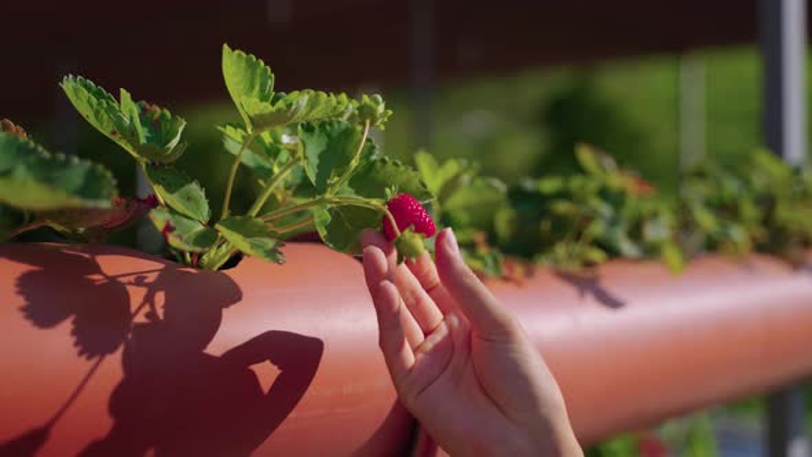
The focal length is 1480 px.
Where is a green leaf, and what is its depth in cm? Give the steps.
Position in the image: (128, 121)
Edges: (62, 84), (183, 150)
Size in pixels = sqrt((183 - 62)**2 + (150 - 84)**2) = 138 px
Actual size ~ 6.5 cm
Distance from the camera = focal length * actual size / size in pixels = 1480 * 6.5 / 138 = 69.7 cm
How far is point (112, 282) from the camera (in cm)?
68.4
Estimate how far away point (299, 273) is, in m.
0.771
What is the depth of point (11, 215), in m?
0.701
